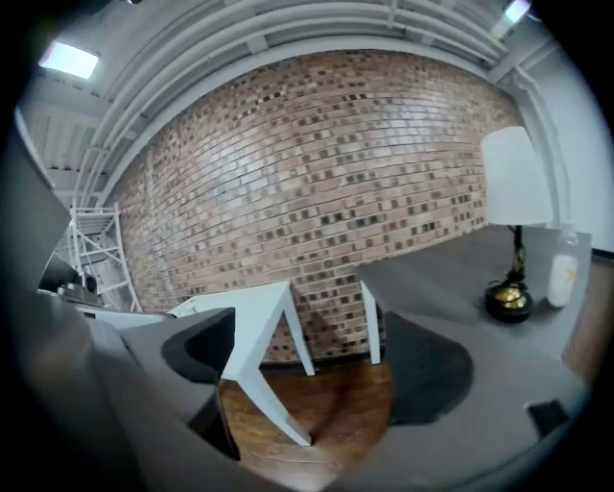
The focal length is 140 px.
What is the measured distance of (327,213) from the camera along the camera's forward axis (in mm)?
769

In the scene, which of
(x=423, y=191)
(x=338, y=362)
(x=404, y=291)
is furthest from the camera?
(x=338, y=362)

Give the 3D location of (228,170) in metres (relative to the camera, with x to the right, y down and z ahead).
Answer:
(-0.500, -0.454, 0.785)

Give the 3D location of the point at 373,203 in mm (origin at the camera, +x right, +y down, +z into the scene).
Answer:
(357, -217, 738)

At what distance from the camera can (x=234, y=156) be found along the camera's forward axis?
0.770 meters

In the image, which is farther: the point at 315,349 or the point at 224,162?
the point at 315,349

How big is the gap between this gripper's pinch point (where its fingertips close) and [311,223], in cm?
69.6

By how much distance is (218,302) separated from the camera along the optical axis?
2.360 feet

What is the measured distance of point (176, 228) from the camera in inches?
34.29

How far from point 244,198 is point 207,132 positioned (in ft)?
2.091

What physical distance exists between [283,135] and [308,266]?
0.783 m

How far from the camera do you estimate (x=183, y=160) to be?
31.60 inches

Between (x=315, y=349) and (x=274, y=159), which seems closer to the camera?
(x=274, y=159)

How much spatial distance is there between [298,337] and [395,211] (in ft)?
3.112

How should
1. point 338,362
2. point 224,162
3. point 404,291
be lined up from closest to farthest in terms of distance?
point 404,291 < point 224,162 < point 338,362

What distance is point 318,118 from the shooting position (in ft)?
2.288

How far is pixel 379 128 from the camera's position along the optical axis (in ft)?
2.200

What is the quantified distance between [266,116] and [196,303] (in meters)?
1.272

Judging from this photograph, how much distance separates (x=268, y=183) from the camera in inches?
30.50

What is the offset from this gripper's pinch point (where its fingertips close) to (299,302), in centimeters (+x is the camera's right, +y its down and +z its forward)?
(-4.7, 31.2, 74.2)

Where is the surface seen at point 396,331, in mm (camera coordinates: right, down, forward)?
(45, 45, 60)

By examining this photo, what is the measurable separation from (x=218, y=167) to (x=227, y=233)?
17.47 inches

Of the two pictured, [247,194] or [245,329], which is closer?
[245,329]

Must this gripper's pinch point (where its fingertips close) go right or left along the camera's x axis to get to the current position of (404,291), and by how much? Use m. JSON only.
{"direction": "right", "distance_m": 0.329}

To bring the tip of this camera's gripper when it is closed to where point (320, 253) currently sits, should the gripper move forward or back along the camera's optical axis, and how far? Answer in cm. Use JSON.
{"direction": "forward", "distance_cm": 69.4}

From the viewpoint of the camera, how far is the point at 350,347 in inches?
33.96

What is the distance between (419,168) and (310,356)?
4.629 ft
